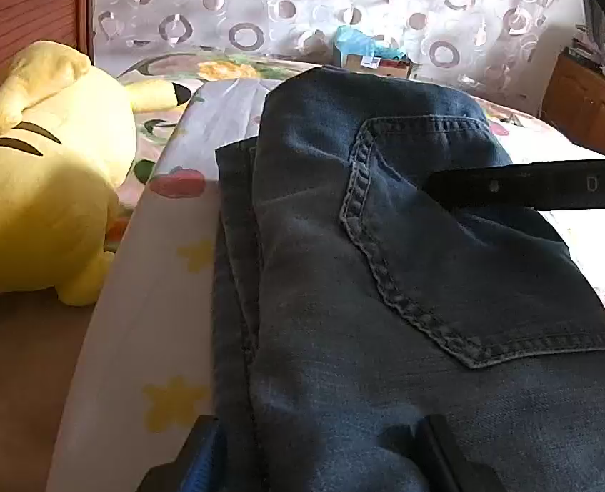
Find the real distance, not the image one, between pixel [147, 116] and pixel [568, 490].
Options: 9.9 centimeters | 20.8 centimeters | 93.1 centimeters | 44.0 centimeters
93.1 centimeters

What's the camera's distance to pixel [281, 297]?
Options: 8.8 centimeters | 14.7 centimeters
14.7 centimeters

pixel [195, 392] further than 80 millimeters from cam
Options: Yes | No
Yes

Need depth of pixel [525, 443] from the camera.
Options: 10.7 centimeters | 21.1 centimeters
10.7 centimeters

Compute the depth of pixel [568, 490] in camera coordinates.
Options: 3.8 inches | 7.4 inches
3.8 inches

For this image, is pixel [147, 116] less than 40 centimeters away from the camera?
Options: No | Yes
No

